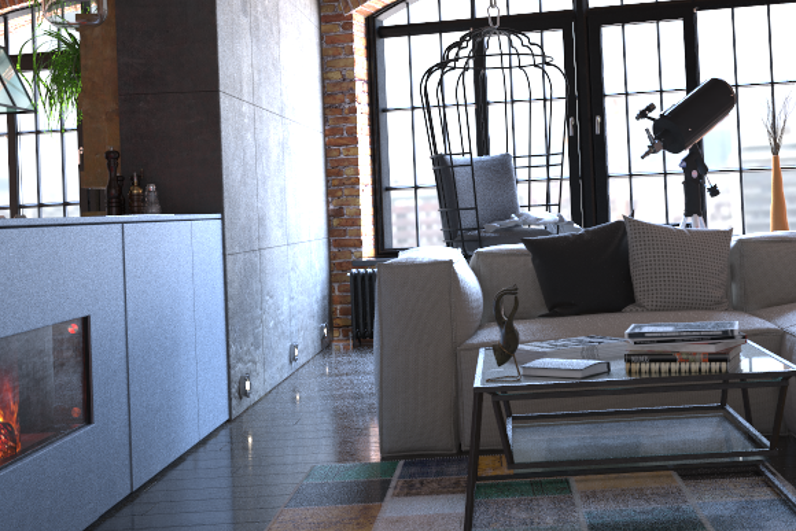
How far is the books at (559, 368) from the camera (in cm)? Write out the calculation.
Edge pixels: (520, 368), (609, 368)
Actual span ≈ 21.4 cm
Apparent span = 609 - 520 = 89 px
Focal length ≈ 1220 px
Distance = focal length × actual span / apparent span = 1220 × 21.4 / 89 = 293.3 cm
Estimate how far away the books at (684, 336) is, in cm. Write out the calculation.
Edge pixels: (625, 334), (739, 332)
Actual span ≈ 27.8 cm
Apparent span = √((739 - 625)² + (334 - 332)²) = 114 px
Distance = focal length × actual span / apparent span = 1220 × 27.8 / 114 = 297.5 cm
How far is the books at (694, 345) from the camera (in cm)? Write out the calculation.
Edge pixels: (626, 348), (743, 344)
Actual span ≈ 28.9 cm
Apparent span = √((743 - 626)² + (348 - 344)²) = 117 px
Distance = focal length × actual span / apparent span = 1220 × 28.9 / 117 = 301.4 cm
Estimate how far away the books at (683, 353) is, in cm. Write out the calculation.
Edge pixels: (625, 353), (740, 351)
Actual span ≈ 28.0 cm
Apparent span = √((740 - 625)² + (353 - 351)²) = 115 px
Distance = focal length × actual span / apparent span = 1220 × 28.0 / 115 = 297.0 cm
